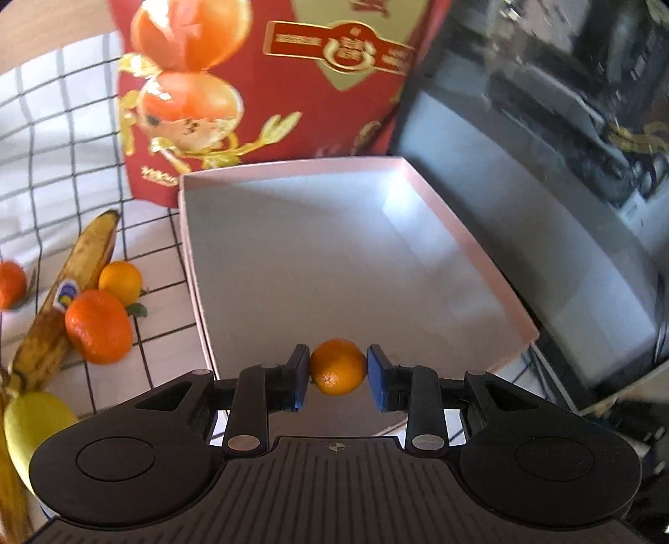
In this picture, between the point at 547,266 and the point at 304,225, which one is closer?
the point at 547,266

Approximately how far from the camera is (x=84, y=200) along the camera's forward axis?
0.216 meters

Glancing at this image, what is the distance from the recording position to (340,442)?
0.061 m

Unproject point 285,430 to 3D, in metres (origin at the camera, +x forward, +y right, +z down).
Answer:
(0.172, -0.030, 0.093)

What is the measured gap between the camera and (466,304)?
237mm

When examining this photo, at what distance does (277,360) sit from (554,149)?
265mm

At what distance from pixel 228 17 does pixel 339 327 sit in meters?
0.229

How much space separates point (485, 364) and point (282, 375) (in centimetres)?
18.0

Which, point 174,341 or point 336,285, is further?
point 336,285

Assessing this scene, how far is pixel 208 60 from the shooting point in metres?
0.158

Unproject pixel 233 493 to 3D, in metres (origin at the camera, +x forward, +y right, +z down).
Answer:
(0.044, -0.019, 0.039)

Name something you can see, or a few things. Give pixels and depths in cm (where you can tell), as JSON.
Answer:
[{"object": "tangerine", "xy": [98, 327], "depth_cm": 14.3}, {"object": "yellow fruit", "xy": [29, 427]}, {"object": "checked cloth", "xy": [50, 159]}, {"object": "smaller yellow-orange citrus", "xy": [120, 281], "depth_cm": 17.2}, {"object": "spotted banana", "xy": [75, 285], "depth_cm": 15.6}]

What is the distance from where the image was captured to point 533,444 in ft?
0.171

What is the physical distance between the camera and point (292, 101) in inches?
7.90

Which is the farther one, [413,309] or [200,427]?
[413,309]

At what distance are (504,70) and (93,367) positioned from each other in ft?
1.434

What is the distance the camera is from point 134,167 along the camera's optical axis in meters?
0.225

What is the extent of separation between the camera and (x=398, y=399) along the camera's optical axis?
3.75 inches
